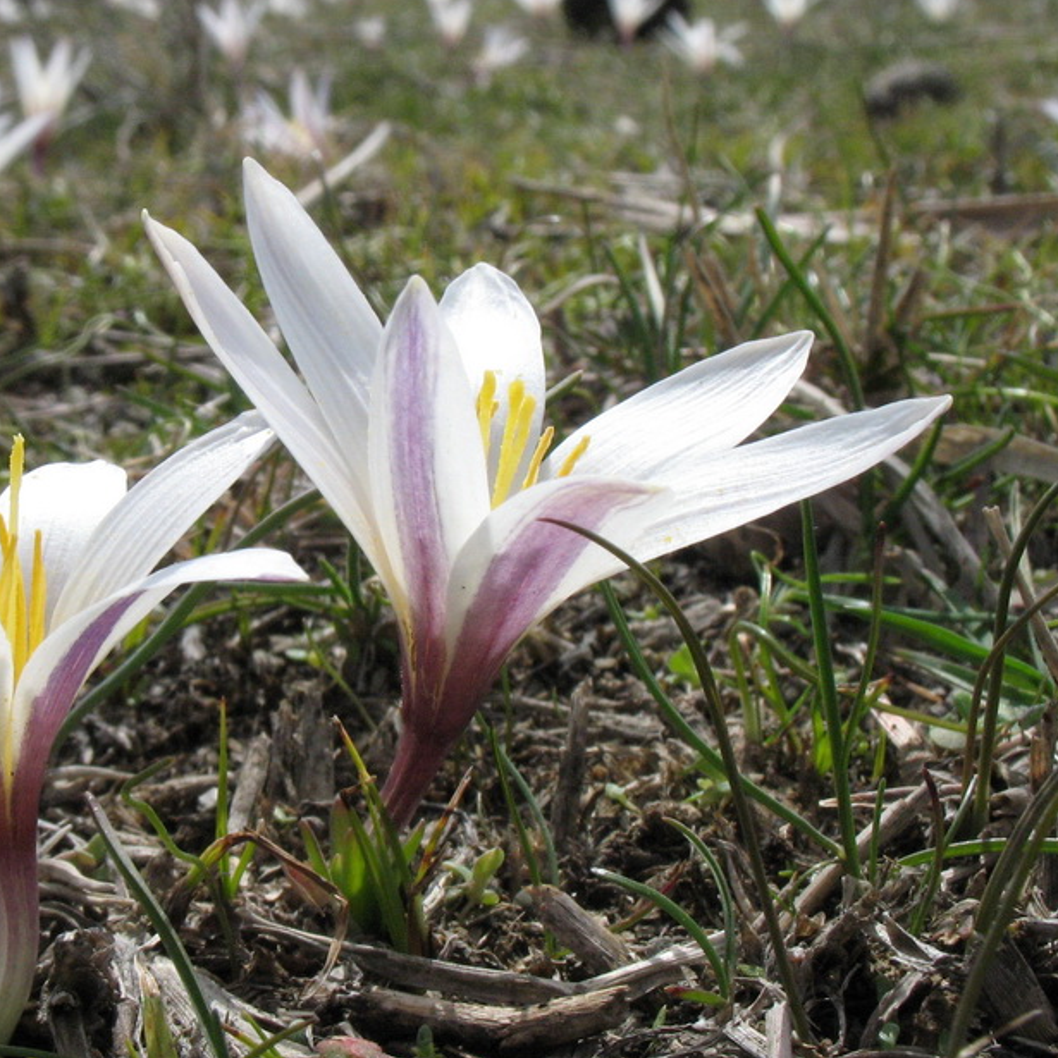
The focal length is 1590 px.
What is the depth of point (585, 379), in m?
0.235
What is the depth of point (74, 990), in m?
0.133
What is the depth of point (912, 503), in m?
0.191
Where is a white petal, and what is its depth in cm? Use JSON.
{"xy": [422, 458], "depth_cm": 11.7}
